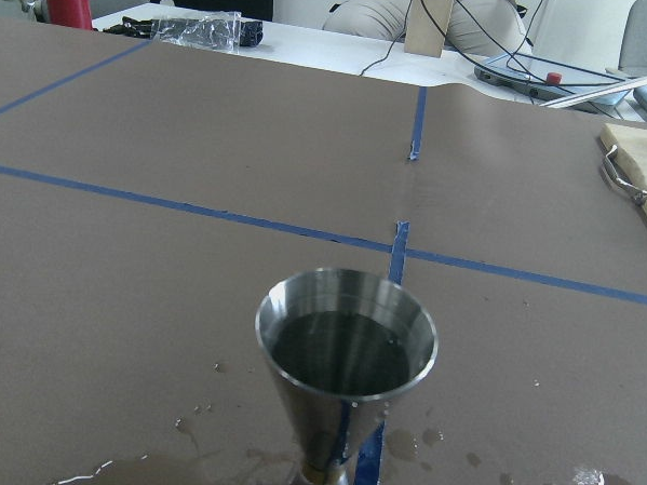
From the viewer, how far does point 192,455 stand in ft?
0.729

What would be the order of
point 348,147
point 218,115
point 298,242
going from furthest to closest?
1. point 218,115
2. point 348,147
3. point 298,242

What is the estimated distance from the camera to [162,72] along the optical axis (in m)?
0.629

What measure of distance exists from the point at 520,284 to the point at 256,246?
185 millimetres

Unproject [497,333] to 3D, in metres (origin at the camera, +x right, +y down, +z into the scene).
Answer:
(0.106, 0.055, 0.306)

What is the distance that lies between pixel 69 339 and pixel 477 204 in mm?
328

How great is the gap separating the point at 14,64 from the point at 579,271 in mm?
653

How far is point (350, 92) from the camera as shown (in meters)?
0.638

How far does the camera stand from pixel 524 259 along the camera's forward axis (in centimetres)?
37.2

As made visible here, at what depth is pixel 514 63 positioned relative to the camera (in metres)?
1.131

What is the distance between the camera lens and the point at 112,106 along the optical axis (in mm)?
530

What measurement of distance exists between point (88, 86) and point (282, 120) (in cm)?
22.7

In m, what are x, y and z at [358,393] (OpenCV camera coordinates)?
(0.011, 0.046, 0.154)

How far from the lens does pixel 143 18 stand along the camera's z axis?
1.206 meters

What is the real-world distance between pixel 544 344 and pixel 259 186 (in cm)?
24.9

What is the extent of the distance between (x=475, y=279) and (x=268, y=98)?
355 mm

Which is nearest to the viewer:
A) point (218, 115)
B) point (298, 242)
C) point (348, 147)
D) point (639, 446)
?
point (639, 446)

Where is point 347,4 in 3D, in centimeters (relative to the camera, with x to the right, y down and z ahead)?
(6.7, -66.6, 141.2)

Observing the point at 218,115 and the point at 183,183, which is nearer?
the point at 183,183

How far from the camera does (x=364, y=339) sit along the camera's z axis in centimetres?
15.0

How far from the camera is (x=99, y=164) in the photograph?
42.7 centimetres

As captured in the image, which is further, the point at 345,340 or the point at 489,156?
the point at 489,156

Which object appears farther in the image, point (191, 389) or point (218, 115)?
point (218, 115)
